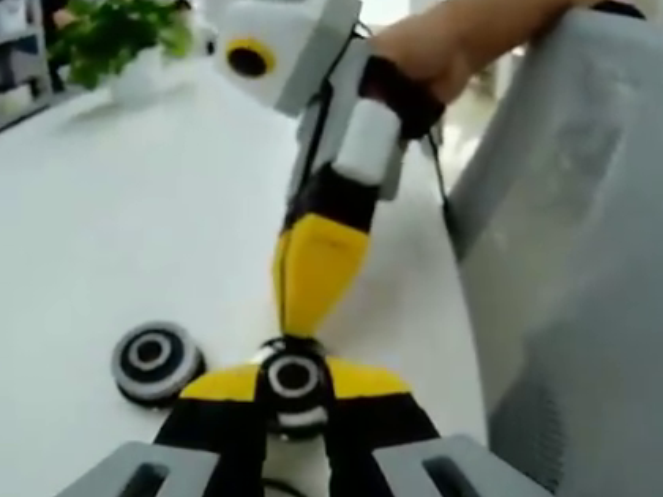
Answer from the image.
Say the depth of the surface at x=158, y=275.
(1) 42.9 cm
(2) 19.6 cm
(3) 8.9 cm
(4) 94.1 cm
(2)
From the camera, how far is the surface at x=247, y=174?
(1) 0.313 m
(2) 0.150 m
(1)
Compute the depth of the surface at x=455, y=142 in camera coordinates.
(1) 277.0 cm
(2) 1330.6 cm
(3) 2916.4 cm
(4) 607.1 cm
(1)
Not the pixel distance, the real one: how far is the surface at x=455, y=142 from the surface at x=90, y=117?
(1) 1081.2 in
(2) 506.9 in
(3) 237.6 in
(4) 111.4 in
(4)
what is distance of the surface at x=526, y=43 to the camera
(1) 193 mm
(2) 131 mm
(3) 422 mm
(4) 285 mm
(1)
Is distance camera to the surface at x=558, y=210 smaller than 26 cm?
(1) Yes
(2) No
(1)
